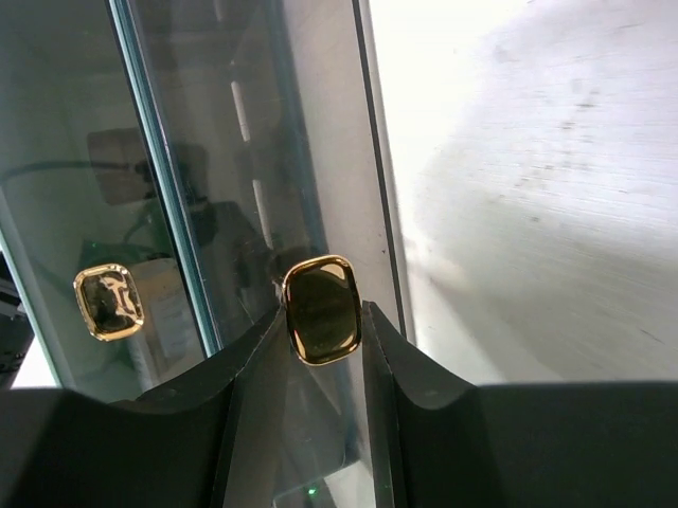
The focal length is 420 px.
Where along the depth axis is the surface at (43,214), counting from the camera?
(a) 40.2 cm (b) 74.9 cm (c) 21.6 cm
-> c
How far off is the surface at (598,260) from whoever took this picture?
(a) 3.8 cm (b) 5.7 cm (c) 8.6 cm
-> c
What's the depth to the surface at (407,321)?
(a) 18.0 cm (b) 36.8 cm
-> a
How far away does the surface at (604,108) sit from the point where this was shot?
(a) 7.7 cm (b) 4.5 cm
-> a
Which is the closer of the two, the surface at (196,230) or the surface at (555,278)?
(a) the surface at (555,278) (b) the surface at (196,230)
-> a
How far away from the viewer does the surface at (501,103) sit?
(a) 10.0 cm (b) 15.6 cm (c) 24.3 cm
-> a
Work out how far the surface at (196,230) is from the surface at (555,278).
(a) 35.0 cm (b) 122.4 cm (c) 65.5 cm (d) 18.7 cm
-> d
